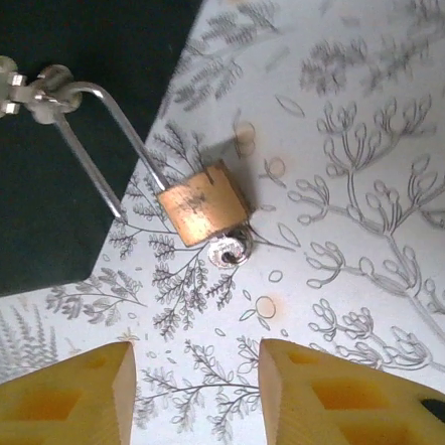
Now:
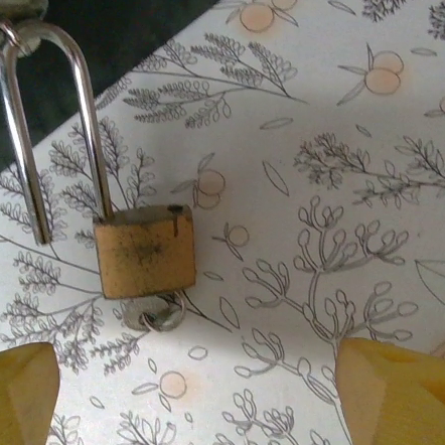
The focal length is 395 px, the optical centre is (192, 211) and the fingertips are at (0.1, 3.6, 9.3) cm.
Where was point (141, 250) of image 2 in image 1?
[191, 202]
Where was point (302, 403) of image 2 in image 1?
[375, 301]
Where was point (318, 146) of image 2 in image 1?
[316, 58]
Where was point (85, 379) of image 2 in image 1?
[207, 316]
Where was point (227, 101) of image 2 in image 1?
[237, 63]
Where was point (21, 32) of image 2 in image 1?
[59, 96]
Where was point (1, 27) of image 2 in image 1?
[49, 99]
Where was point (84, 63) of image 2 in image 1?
[107, 94]
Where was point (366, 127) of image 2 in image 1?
[353, 16]
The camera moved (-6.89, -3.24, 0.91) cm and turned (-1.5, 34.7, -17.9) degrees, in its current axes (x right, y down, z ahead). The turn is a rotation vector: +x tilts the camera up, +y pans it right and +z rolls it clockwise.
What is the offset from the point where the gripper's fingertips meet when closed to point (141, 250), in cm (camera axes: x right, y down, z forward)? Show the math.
Match in image 1: (191, 202)
Lens distortion: small
Corrected for the turn = (191, 202) rotated by (1.5, -34.7, 17.9) degrees = (-72, 145)
Disparity in x = -72 - 141 = -213 px
Pixels from centre = -72 - 192 = -264 px
Depth = (focal length * move right - pixels from centre * move ahead) / disparity = (395 * (-6.89) - (-264) * 0.91) / (-213) = (-2721.55 - (-240.24)) / (-213) = -2481.31 / (-213) = 11.6 cm
Right of the camera = (x - centre x) * depth / focal length = (141 - 192) * 11.6 / 395 = -1.5 cm
Down from the camera = (y - centre y) * depth / focal length = (250 - 211) * 11.6 / 395 = 1.1 cm
From the fingertips = (right, down, depth) - fingertips = (-1.5, 1.1, 11.6) - (0.1, 3.6, 9.3) = (-1.6, -2.5, 2.3) cm
Would closing now pinch that exact spot? no
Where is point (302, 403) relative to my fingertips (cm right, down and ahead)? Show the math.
Match in image 1: (375, 301)
Lens distortion: small
Corrected for the turn = (375, 301) rotated by (1.5, -34.7, 17.9) degrees = (95, 297)
Disparity in x = 95 - 302 = -207 px
Pixels from centre = 95 - 192 = -97 px
Depth = (focal length * move right - pixels from centre * move ahead) / disparity = (395 * (-6.89) - (-97) * 0.91) / (-207) = (-2721.55 - (-88.27)) / (-207) = -2633.28 / (-207) = 12.7 cm
Right of the camera = (x - centre x) * depth / focal length = (302 - 192) * 12.7 / 395 = 3.5 cm
Down from the camera = (y - centre y) * depth / focal length = (403 - 211) * 12.7 / 395 = 6.2 cm
From the fingertips = (right, down, depth) - fingertips = (3.5, 6.2, 12.7) - (0.1, 3.6, 9.3) = (3.4, 2.6, 3.4) cm
Would closing now pinch that exact spot? no
